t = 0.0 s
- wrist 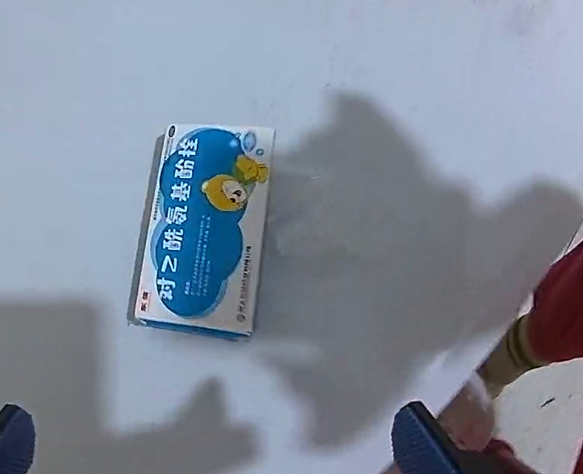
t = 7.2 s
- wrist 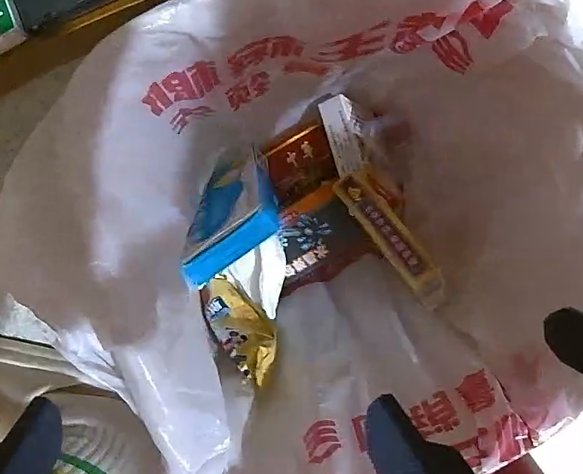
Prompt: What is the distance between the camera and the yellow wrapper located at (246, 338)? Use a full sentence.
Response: The scene depth at the yellow wrapper located at (246, 338) is 288 mm.

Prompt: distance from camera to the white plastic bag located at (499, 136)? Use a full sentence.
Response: The white plastic bag located at (499, 136) lies at roughly 225 mm from the camera.

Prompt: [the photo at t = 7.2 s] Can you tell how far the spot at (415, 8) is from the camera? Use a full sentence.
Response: The camera sees the spot at (415, 8) at a depth of 165 mm.

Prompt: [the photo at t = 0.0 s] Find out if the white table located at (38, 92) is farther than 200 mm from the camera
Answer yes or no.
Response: Yes

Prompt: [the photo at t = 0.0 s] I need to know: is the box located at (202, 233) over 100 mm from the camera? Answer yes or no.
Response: Yes

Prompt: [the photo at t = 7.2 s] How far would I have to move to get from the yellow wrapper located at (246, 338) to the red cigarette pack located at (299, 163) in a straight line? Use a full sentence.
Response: The distance of the yellow wrapper located at (246, 338) from the red cigarette pack located at (299, 163) is about 130 mm.

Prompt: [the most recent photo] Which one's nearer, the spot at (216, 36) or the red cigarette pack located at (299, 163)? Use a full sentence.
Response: When the spot at (216, 36) and the red cigarette pack located at (299, 163) are compared by distance to the camera, the closer is the spot at (216, 36).

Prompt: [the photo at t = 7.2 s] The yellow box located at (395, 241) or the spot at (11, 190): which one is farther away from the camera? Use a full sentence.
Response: In terms of distance to the camera, between the yellow box located at (395, 241) and the spot at (11, 190) the larger belongs to the yellow box located at (395, 241).

